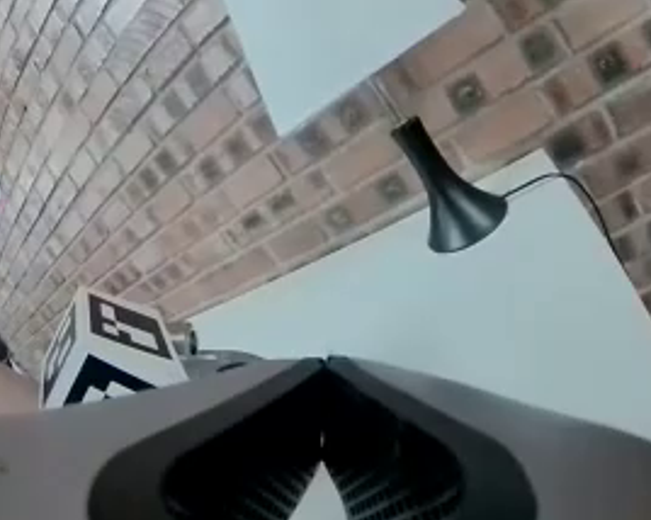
In this picture, how far from the camera is the lamp at <358, 25>?
(A) 42.0 cm (B) 22.2 cm (C) 11.8 cm
B
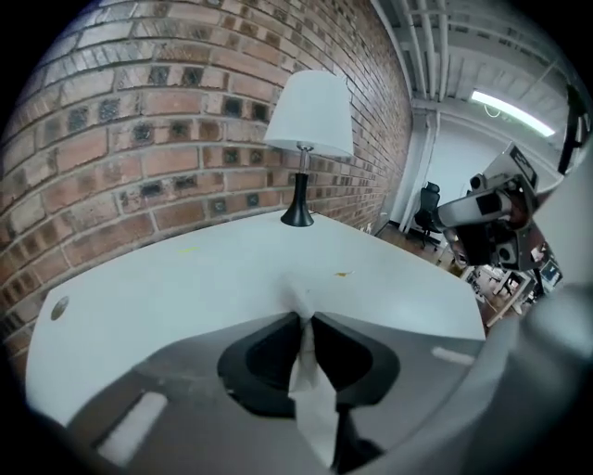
In this picture, how far from the camera is the lamp at <308, 116>?
(A) 36.7 cm (B) 21.2 cm
B
